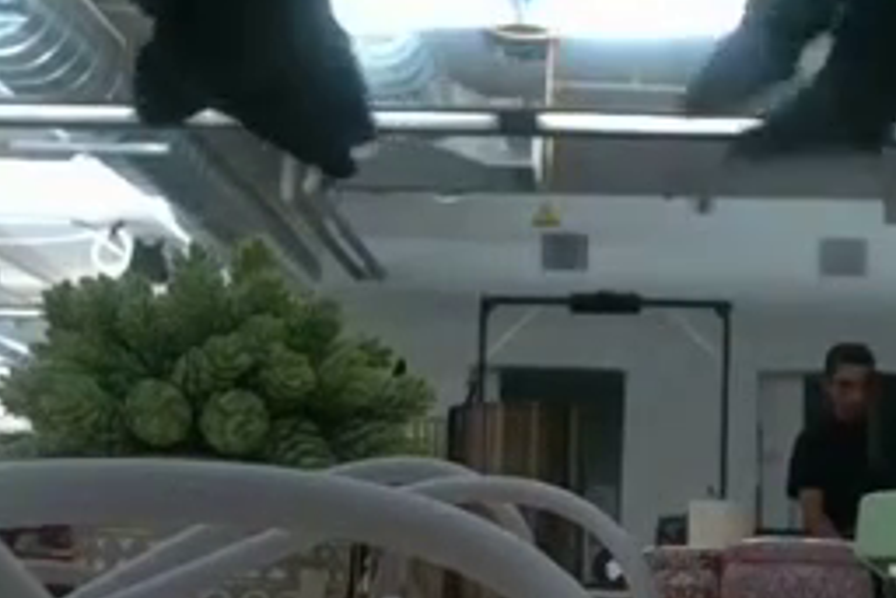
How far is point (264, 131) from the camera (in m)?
0.44
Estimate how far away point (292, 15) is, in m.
0.40
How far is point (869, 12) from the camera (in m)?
0.50
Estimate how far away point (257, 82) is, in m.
0.44
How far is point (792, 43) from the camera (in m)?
0.51
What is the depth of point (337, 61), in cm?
40.9
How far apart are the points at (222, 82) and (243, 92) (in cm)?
0.8
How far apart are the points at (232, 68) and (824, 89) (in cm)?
28.8
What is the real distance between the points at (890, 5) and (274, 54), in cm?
26.3
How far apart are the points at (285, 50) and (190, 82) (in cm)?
5.9
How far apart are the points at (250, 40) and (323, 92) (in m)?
0.03
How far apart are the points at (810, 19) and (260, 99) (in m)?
0.23
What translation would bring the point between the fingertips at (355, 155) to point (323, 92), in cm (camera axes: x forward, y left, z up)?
-2.3, 0.6, 1.6
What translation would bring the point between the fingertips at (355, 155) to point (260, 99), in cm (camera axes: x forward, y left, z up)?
0.6, 3.7, 2.3
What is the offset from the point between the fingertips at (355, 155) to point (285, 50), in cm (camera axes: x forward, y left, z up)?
-3.1, 1.8, 2.8
